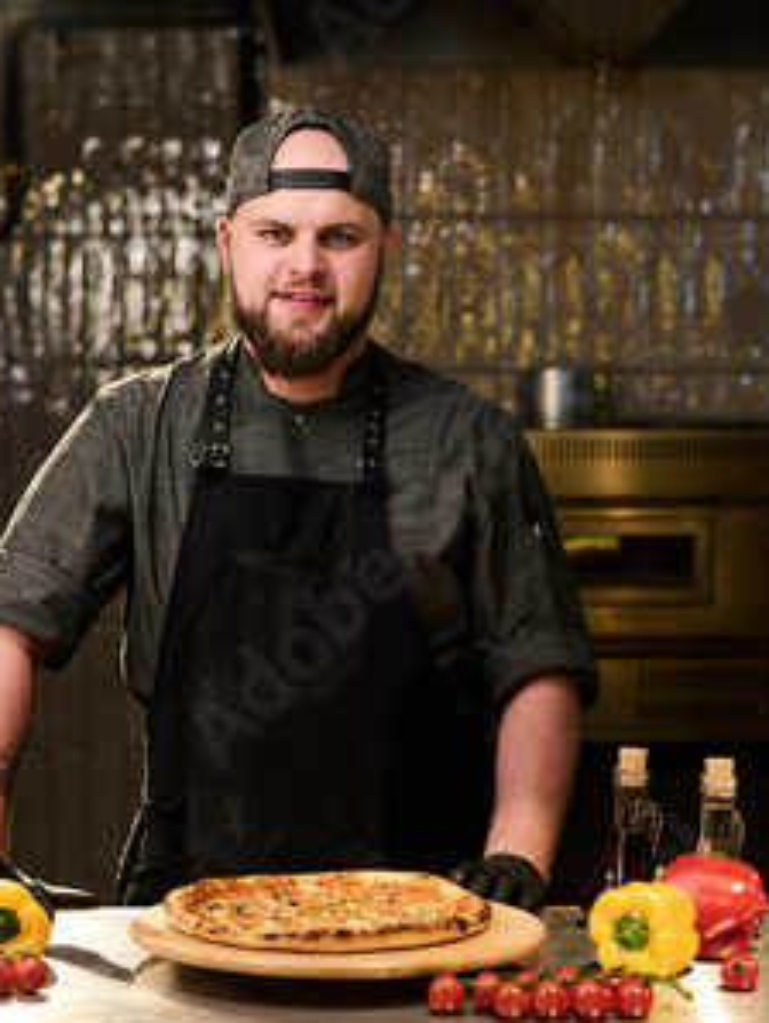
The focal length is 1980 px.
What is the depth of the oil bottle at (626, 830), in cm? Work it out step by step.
Endpoints: (625, 746), (587, 914)
Physical span ~ 17.9 cm
Span in pixels = sqrt((625 - 587)**2 + (914 - 746)**2) = 172 px
Depth = focal length * physical span / span in pixels = 1980 * 17.9 / 172 = 206.1 cm
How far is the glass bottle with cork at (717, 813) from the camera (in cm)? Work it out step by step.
Endpoints: (724, 756), (719, 858)
Physical span ~ 10.7 cm
Span in pixels = sqrt((724 - 719)**2 + (858 - 756)**2) = 102 px
Depth = focal length * physical span / span in pixels = 1980 * 10.7 / 102 = 207.7 cm
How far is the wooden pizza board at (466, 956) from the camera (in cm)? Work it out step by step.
Endpoints: (137, 945), (546, 943)
Physical span ~ 36.7 cm
Span in pixels = sqrt((546 - 137)**2 + (945 - 943)**2) = 409 px
Depth = focal length * physical span / span in pixels = 1980 * 36.7 / 409 = 177.7 cm
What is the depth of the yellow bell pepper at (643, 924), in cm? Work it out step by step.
Endpoints: (587, 933), (698, 933)
Physical span ~ 10.5 cm
Span in pixels = 698 - 587 = 111 px
Depth = focal length * physical span / span in pixels = 1980 * 10.5 / 111 = 187.3 cm
